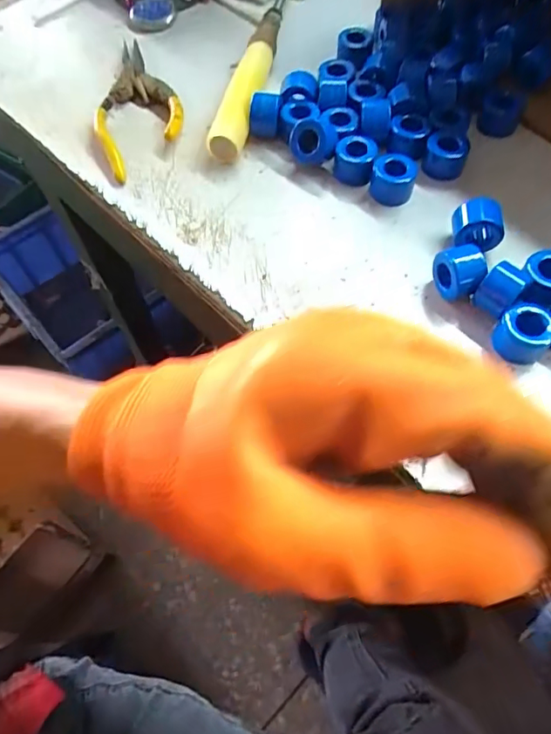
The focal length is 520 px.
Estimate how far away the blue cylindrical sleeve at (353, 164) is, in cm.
34.6
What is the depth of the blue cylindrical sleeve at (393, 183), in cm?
33.3
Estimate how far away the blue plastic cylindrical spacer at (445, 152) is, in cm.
35.1
